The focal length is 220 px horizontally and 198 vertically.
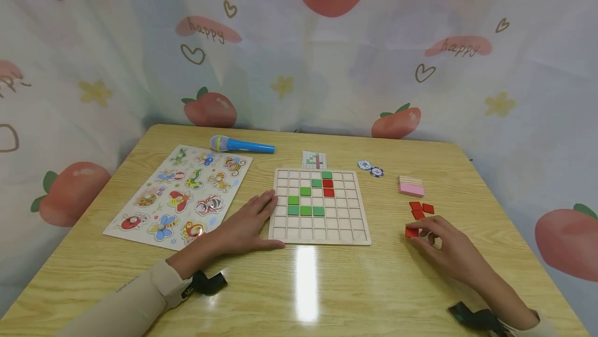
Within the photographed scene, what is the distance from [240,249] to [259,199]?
0.129 meters

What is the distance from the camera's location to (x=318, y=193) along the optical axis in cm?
54.2

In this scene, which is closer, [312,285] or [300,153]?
[312,285]

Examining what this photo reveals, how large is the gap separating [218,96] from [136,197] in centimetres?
36.7

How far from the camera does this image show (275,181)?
0.562m

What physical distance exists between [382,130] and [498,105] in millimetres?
295

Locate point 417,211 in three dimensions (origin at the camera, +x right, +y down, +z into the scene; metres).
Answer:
(0.294, 0.119, 0.533)

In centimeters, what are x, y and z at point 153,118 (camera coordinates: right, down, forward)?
(-44.7, -17.1, 67.3)

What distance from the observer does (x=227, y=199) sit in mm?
512

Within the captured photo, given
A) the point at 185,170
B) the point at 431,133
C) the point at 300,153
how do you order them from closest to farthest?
the point at 185,170, the point at 300,153, the point at 431,133

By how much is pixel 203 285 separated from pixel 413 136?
757 millimetres

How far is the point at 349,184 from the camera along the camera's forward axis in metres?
0.569

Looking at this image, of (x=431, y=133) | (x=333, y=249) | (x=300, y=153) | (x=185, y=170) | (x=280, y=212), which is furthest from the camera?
(x=431, y=133)

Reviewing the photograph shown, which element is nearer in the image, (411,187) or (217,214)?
(217,214)

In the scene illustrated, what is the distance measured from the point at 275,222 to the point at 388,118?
496 millimetres

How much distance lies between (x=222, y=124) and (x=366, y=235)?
571 mm

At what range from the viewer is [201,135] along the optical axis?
0.683m

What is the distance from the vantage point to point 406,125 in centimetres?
71.9

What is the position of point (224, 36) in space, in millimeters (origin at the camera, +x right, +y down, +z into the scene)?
(-160, -319, 476)

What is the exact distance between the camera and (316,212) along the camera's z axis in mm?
509

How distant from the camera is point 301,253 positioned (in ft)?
1.450

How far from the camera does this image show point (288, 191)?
21.26 inches

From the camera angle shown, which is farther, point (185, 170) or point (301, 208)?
point (185, 170)
